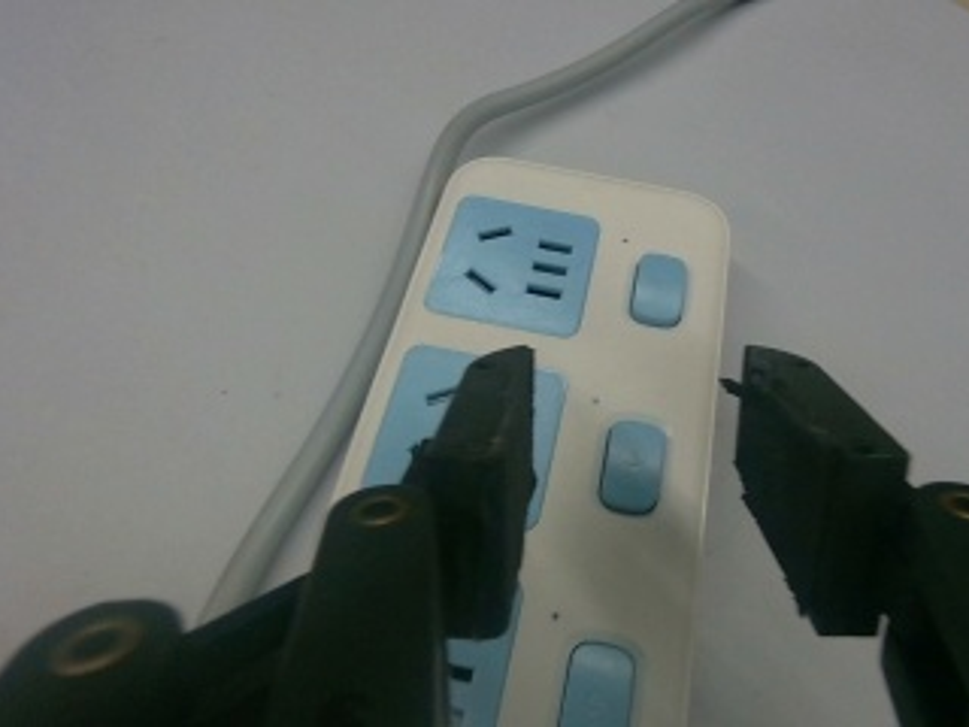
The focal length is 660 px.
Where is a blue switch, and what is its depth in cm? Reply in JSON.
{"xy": [658, 289], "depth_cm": 14.5}
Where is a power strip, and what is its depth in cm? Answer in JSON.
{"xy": [573, 262], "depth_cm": 14.9}
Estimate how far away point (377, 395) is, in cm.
13.2
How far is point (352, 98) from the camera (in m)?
0.209
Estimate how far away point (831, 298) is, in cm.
18.4
